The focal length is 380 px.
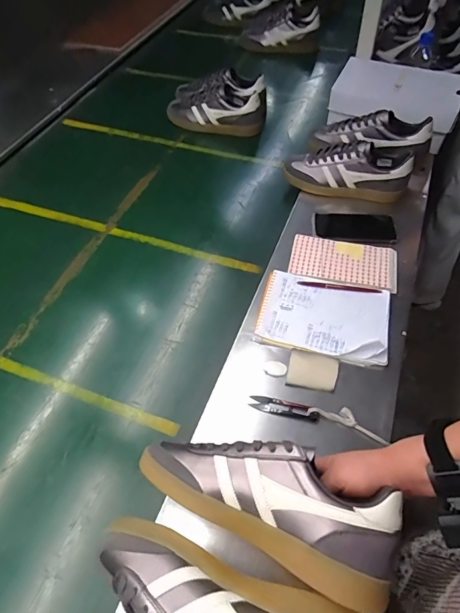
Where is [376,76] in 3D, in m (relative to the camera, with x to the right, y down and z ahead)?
(0.360, -0.566, 0.943)

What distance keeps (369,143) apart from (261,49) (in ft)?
2.710

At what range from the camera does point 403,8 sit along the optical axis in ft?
3.441

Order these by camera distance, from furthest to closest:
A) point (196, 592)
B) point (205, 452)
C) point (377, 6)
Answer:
point (377, 6), point (205, 452), point (196, 592)

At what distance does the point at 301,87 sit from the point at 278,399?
3.313 feet

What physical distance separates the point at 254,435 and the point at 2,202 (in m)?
0.803

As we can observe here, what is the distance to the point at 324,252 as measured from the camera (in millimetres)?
743

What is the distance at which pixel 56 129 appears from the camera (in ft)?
3.702

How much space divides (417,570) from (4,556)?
52.4cm

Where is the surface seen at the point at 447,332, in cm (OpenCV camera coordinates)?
(89.6, 10.5, 157.9)

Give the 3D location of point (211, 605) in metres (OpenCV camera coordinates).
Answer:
(-0.017, 0.264, 0.339)

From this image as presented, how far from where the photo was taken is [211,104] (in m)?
1.016

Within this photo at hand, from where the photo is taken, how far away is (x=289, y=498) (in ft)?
1.204

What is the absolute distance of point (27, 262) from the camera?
1.011 meters

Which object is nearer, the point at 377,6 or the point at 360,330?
the point at 360,330

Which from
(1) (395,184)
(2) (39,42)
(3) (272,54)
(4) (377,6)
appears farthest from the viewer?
(2) (39,42)

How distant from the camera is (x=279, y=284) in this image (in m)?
0.695

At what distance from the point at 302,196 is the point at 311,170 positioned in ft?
0.192

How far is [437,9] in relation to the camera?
1.015 m

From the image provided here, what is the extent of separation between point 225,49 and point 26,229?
3.382ft

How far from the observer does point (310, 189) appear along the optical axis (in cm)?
85.3

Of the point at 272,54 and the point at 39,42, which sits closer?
the point at 272,54

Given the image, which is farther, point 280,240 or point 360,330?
point 280,240
